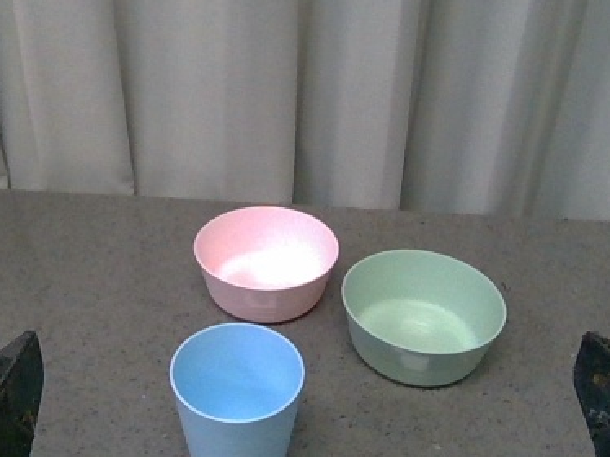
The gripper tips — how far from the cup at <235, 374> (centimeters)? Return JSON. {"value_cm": 32}
